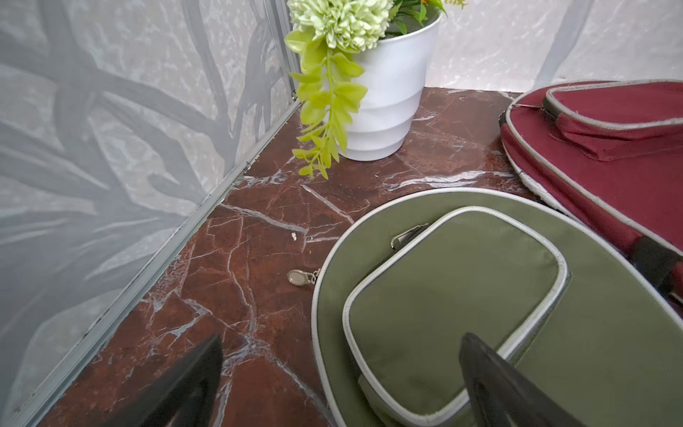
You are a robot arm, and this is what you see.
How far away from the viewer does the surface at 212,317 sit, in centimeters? 17.9 centimeters.
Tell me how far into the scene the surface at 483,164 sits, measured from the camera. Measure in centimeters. 25.1 centimeters.
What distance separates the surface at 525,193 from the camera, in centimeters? 22.5 centimeters.
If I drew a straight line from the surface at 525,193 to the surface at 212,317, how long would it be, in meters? 0.289 meters.
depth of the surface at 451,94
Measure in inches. 13.5 inches.
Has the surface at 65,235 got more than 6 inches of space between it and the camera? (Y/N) Y.
